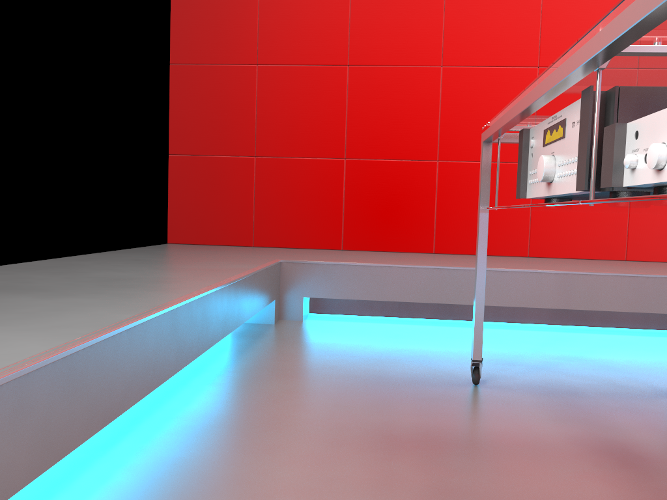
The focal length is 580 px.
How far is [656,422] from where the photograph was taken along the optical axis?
4.33 ft

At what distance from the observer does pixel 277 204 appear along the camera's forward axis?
320cm

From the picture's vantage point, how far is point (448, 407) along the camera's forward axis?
4.52ft

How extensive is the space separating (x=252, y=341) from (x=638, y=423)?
1.20 metres

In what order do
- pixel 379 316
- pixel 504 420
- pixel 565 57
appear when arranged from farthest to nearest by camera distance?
pixel 379 316 > pixel 504 420 > pixel 565 57

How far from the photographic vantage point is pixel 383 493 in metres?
0.94

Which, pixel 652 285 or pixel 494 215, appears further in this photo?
pixel 494 215

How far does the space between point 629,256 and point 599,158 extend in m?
2.51

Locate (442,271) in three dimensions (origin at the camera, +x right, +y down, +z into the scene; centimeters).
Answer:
(44, 9, 234)

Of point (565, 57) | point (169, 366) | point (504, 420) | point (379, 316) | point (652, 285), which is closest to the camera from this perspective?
point (565, 57)

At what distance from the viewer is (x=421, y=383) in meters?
1.56

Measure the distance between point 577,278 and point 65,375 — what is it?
2006 mm

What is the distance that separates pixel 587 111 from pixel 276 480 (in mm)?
754

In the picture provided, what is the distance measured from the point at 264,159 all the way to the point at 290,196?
25 centimetres

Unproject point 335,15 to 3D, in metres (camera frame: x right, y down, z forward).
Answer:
(0.01, -1.26, 3.11)

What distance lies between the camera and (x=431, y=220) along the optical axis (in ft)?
10.2

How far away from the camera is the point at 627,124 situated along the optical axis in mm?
690

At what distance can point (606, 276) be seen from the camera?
2283 mm

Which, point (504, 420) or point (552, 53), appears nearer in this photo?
point (504, 420)

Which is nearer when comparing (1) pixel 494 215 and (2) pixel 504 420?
(2) pixel 504 420

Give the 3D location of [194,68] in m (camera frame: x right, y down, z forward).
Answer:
(-0.77, -1.01, 3.20)

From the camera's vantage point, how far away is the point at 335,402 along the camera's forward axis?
1391 millimetres

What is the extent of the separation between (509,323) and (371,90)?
1.44 metres
